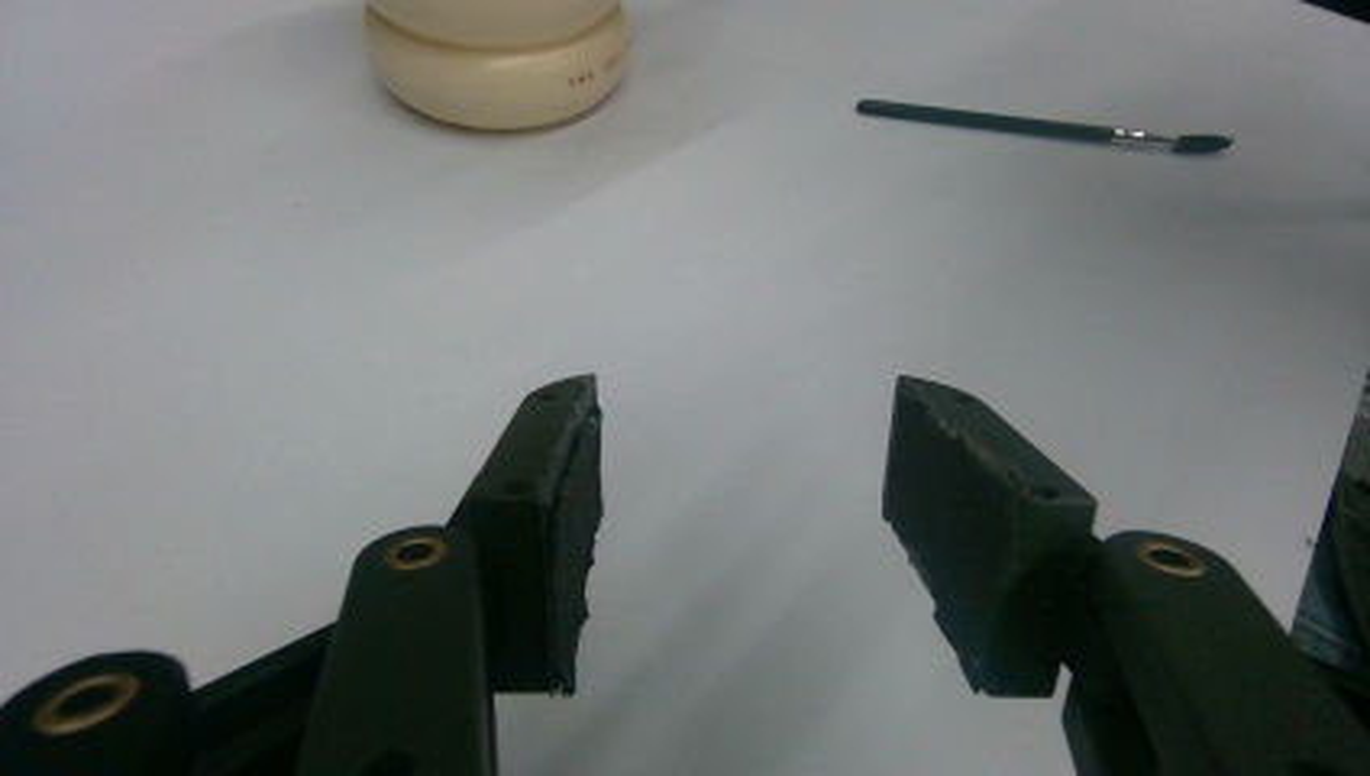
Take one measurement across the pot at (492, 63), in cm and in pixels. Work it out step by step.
Actual size ≈ 9.3 cm
Edge pixels: (373, 66), (625, 66)
Size in the image = 625 − 373 = 252 px
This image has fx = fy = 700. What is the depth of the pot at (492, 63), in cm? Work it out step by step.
Distance from the camera = focal length × actual size ÷ size in the image = 700 × 9.3 ÷ 252 = 25.8 cm
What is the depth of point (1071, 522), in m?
0.070
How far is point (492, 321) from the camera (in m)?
0.215
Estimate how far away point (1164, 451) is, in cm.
20.9
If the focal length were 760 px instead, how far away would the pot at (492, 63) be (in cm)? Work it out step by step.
Distance from the camera = focal length × actual size ÷ size in the image = 760 × 9.3 ÷ 252 = 28.0 cm
